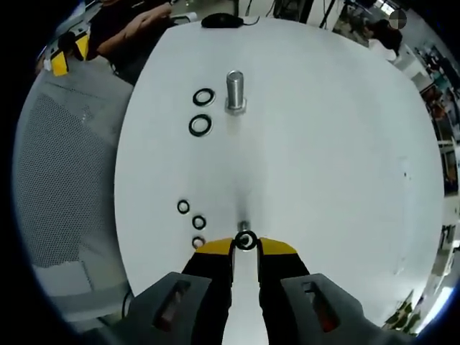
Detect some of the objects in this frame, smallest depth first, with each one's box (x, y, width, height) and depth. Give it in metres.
silver metal bolt: [238, 221, 13, 11]; 0.185 m
silver metal bolt: [226, 70, 20, 45]; 0.186 m

